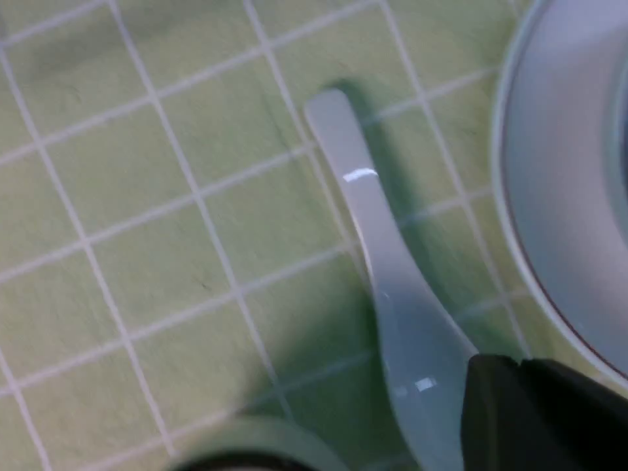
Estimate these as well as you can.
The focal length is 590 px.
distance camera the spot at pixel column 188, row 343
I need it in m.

0.223 metres

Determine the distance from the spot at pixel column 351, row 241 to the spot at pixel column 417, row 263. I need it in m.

0.026 metres

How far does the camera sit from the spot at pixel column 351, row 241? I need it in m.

0.223 metres

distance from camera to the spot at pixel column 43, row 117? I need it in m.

0.223 metres

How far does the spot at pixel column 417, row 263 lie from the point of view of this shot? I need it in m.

0.223 metres

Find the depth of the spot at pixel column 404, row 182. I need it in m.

0.223 metres

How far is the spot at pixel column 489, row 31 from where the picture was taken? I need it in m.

0.225 metres

